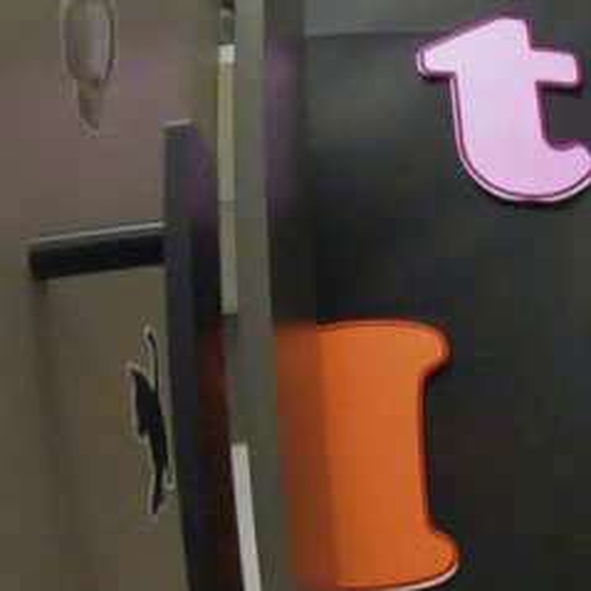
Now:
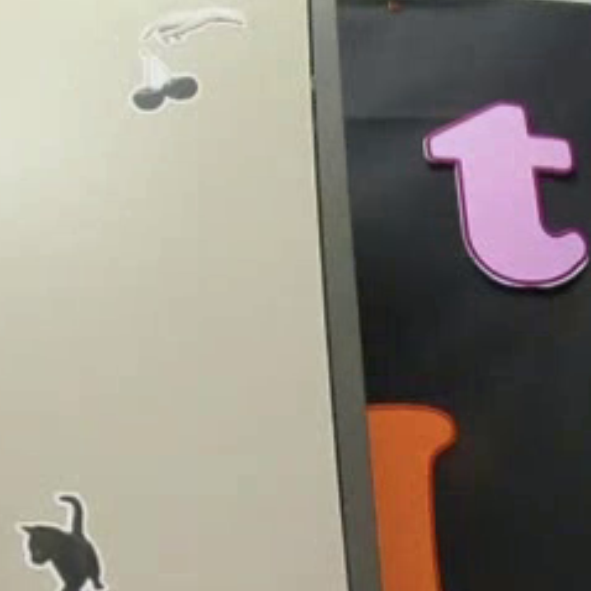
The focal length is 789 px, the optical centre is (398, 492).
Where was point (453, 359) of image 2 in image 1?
[448, 275]
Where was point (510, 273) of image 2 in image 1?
[509, 187]
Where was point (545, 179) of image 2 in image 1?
[549, 93]
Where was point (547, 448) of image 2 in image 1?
[546, 373]
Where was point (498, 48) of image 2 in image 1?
out of view
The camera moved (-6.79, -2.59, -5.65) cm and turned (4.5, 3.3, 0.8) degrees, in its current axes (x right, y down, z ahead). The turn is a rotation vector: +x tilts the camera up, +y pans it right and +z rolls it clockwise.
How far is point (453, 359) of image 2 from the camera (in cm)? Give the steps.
Match in image 1: (448, 275)
Lens distortion: too large to triangulate
Estimated depth: about 97.8 cm
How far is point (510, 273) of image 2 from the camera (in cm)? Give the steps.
Match in image 1: (509, 187)
Lens distortion: too large to triangulate
Estimated depth: about 97.9 cm
